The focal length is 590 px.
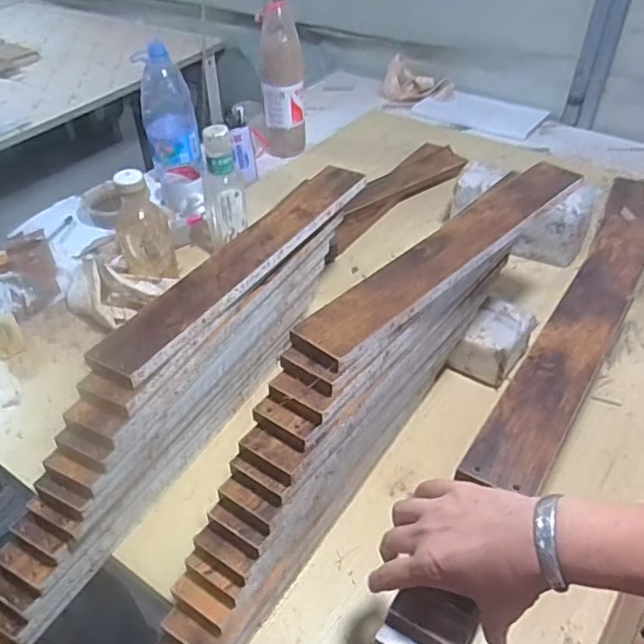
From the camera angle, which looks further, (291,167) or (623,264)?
(291,167)

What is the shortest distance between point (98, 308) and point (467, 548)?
67.1 cm

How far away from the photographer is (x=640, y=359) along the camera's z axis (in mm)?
867

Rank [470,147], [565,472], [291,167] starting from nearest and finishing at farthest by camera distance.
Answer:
[565,472], [291,167], [470,147]

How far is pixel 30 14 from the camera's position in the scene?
7.627 feet

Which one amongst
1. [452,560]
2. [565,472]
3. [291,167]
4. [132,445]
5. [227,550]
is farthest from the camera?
[291,167]

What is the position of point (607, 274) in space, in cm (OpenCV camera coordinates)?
(31.6, -4.6, 67.4)

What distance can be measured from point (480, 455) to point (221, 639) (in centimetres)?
27.3

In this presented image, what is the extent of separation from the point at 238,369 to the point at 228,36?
166.6 centimetres

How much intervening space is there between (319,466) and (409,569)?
0.151 m

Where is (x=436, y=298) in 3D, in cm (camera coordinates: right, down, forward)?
(11.6, -2.0, 61.4)

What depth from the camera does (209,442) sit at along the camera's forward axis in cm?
70.8

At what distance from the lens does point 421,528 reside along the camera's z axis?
414 mm

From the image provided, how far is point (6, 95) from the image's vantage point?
1700mm

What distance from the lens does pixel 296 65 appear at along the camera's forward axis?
4.286 feet

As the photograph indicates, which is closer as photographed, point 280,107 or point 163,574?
point 163,574

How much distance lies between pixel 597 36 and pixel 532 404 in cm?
123.9

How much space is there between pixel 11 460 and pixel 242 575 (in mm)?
383

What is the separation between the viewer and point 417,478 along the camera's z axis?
680 mm

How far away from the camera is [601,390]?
0.816 m

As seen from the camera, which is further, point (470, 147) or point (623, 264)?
point (470, 147)

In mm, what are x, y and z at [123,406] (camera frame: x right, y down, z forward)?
(-182, 80, 526)

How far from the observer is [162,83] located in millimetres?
1192
